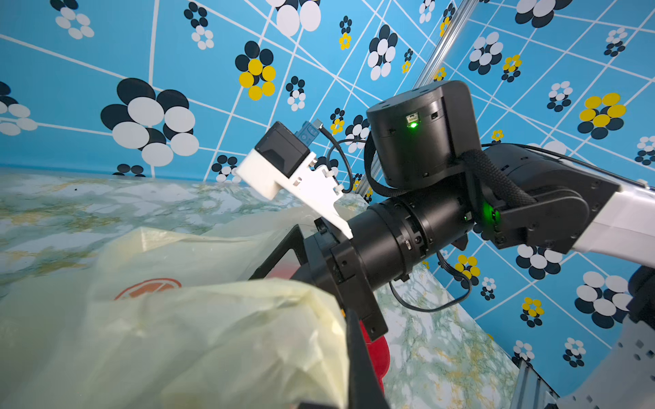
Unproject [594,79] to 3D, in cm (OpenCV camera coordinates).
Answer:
(62.5, -25.4, 56.5)

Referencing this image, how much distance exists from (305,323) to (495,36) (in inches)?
37.39

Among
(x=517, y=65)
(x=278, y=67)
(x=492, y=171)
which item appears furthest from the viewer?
(x=517, y=65)

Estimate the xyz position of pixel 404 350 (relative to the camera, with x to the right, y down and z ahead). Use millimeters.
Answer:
(127, 306, 467)

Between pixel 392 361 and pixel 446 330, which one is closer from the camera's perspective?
pixel 392 361

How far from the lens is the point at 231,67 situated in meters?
0.498

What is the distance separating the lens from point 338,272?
0.137 metres

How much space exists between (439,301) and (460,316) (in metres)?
0.064

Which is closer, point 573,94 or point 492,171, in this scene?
point 492,171

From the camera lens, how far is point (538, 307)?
62.2 centimetres

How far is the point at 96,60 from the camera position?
38.2cm

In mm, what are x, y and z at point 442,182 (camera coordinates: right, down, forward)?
(80, -5, 183)

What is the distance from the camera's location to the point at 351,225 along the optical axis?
17.5cm

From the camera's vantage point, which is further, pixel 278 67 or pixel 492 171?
pixel 278 67

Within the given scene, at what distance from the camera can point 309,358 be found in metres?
0.062

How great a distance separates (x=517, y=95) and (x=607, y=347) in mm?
631

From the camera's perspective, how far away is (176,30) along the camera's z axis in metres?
0.416

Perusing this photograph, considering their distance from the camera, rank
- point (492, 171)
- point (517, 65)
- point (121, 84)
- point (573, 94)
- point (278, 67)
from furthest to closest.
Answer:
point (517, 65)
point (573, 94)
point (278, 67)
point (121, 84)
point (492, 171)

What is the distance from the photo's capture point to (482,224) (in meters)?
0.171

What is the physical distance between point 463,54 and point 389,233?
2.814ft

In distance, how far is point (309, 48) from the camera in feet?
1.874

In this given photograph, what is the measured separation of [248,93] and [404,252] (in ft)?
1.756

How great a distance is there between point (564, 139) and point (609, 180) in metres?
0.615
